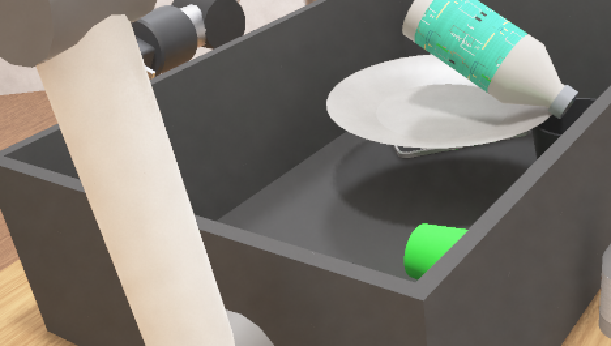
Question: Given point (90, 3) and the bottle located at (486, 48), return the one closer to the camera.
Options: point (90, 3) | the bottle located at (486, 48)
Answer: point (90, 3)

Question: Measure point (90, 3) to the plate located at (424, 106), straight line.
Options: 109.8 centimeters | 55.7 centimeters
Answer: 55.7 centimeters

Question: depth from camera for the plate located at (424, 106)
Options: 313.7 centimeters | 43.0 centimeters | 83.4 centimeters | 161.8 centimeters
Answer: 83.4 centimeters

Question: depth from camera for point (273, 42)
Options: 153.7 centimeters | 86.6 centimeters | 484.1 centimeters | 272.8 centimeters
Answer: 86.6 centimeters

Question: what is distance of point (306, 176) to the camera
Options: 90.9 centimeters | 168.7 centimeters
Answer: 90.9 centimeters

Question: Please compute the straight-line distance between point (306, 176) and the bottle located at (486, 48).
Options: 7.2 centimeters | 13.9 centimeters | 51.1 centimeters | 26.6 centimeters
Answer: 26.6 centimeters

